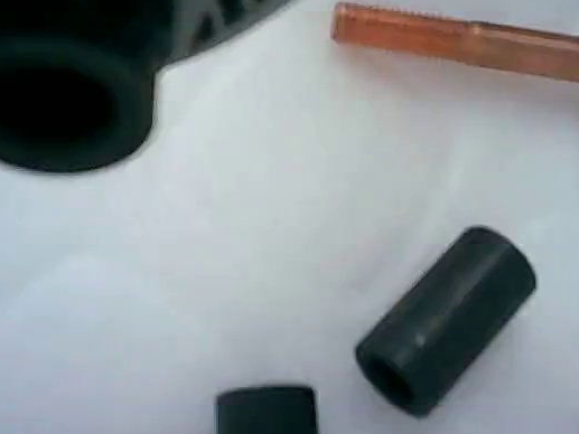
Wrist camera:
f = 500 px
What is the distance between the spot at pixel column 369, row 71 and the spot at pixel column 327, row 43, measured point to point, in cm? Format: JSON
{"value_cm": 2.0}
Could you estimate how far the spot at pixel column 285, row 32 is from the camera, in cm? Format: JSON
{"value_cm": 20.2}
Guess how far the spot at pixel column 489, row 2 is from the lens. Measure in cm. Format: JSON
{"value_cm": 20.3}
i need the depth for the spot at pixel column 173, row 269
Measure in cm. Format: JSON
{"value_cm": 21.3}
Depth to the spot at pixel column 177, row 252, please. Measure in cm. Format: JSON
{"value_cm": 21.4}
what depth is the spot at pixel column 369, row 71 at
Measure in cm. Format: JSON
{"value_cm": 20.7}
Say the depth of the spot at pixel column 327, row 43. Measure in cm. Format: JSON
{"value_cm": 20.4}
